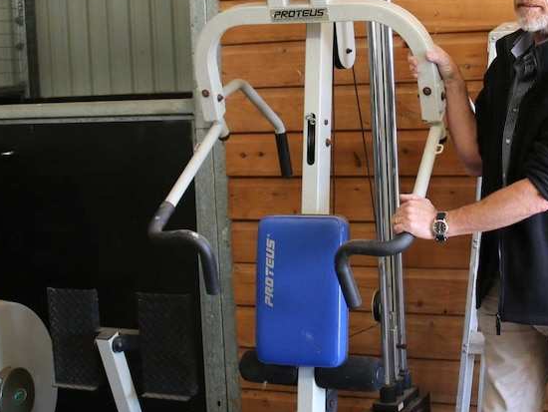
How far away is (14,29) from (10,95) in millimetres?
346

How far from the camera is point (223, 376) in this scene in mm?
3779

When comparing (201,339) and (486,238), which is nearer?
(486,238)

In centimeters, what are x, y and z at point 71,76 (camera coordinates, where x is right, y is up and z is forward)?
(-104, 67, 506)

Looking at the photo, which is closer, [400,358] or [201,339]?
[400,358]

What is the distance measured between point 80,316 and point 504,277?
4.34 feet

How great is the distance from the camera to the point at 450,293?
3.40m

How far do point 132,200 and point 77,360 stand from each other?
3.02ft

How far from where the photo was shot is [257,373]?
2931 mm

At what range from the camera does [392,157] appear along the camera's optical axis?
10.2ft

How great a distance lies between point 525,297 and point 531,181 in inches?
12.5

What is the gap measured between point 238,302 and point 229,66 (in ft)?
2.87

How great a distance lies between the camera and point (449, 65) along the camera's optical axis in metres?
2.70

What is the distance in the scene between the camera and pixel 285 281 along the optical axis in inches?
112

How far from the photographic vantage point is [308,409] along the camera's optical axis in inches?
111

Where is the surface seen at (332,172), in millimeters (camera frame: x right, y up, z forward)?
(203, 118, 3478)

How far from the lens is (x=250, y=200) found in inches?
143

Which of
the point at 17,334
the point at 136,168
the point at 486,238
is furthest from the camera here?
the point at 136,168

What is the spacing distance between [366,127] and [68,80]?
7.14 ft

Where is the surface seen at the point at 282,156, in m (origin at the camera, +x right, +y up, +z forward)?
(0.03, 0.16, 3.13)

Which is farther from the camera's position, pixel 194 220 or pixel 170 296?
pixel 194 220

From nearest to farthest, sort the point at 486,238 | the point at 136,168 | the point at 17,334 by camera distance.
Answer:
the point at 486,238
the point at 17,334
the point at 136,168

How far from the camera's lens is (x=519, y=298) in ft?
8.50
